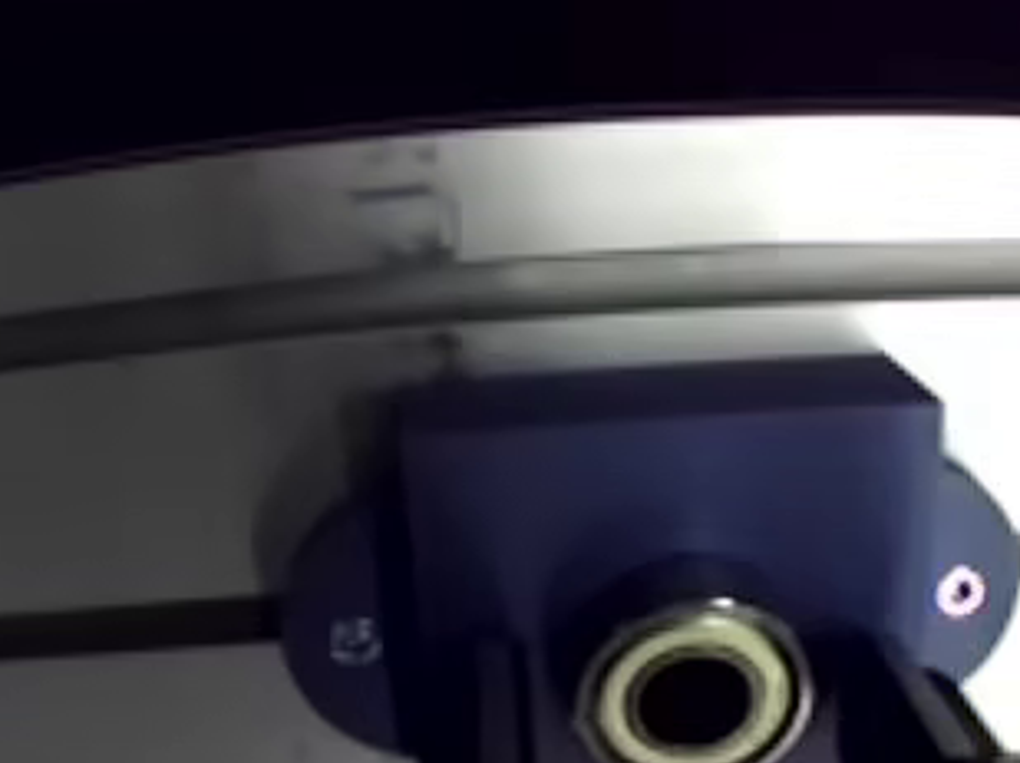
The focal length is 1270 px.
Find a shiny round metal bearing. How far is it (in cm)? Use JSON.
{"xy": [694, 698], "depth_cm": 17.9}
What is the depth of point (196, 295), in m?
0.19
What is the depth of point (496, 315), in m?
0.19
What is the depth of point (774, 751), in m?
0.18
